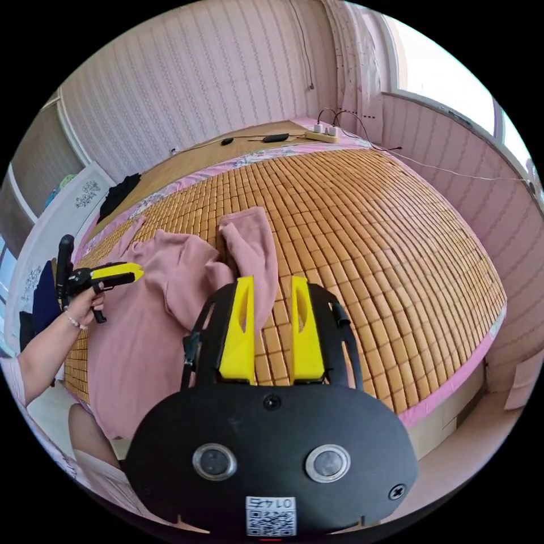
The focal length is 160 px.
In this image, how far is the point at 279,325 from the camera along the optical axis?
0.247m

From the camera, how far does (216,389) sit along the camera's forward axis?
0.155 ft

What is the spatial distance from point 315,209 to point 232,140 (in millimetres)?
987

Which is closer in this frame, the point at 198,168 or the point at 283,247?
the point at 283,247

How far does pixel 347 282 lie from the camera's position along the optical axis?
0.864 ft

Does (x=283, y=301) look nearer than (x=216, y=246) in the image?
Yes

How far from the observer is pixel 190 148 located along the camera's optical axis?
1.075 m

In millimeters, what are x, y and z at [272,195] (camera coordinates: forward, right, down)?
(425, -4, -238)

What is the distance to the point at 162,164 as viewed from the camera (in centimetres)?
102.0

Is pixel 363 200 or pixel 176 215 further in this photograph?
pixel 176 215

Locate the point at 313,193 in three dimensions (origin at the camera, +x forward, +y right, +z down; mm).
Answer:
(406, 112, -237)

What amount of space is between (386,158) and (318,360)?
0.905m

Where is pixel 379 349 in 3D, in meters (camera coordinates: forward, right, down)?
(0.200, 0.165, 0.111)

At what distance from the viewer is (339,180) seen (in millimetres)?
435

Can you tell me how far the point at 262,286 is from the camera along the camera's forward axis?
26.7 cm

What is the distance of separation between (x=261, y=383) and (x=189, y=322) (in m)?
0.157

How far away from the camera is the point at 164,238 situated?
0.381m

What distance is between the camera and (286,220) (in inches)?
14.30

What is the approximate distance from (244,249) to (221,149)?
0.960 meters

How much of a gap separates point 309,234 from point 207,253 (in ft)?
0.741

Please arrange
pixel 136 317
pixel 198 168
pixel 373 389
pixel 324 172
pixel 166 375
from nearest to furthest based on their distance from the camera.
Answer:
pixel 373 389 → pixel 166 375 → pixel 136 317 → pixel 324 172 → pixel 198 168

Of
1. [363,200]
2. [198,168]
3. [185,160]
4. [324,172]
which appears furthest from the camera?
[185,160]

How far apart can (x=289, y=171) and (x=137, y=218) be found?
663 millimetres
